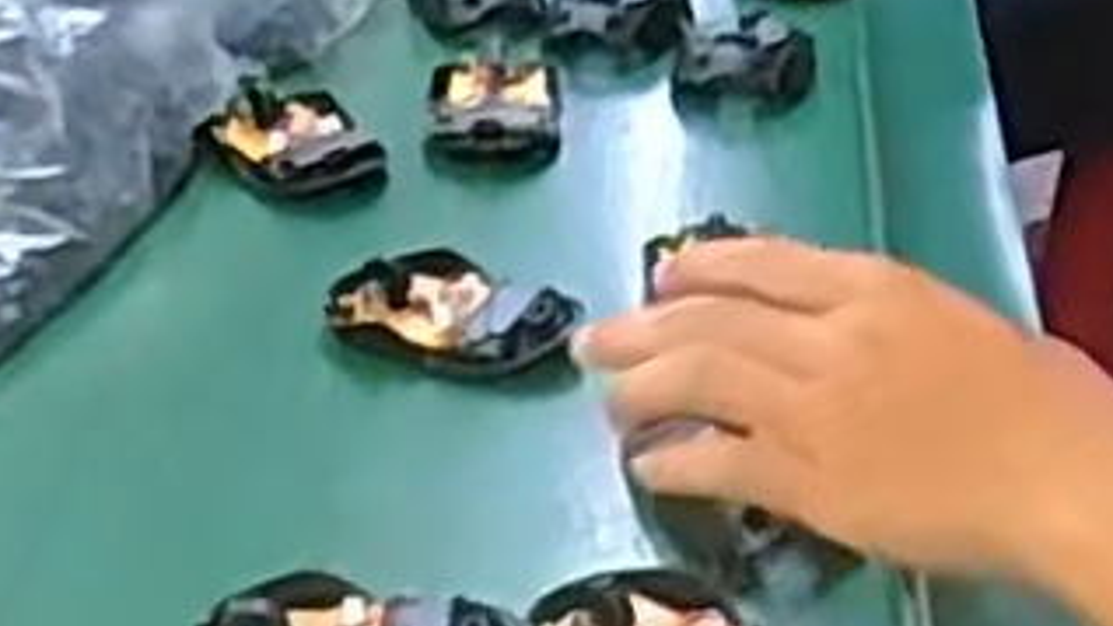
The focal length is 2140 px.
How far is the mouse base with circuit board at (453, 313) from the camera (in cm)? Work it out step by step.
Endpoints: (335, 280), (565, 348)
Physical size ≈ 8.8 cm
Size in the image = √((565 - 335)² + (348 - 280)²) = 240 px
Distance = focal length × physical size / size in the image = 2140 × 8.8 / 240 = 78.5 cm
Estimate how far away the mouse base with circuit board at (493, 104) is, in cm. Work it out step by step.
Endpoints: (427, 110), (561, 110)
Physical size ≈ 5.8 cm
Size in the image = 561 - 427 = 134 px
Distance = focal length × physical size / size in the image = 2140 × 5.8 / 134 = 92.6 cm
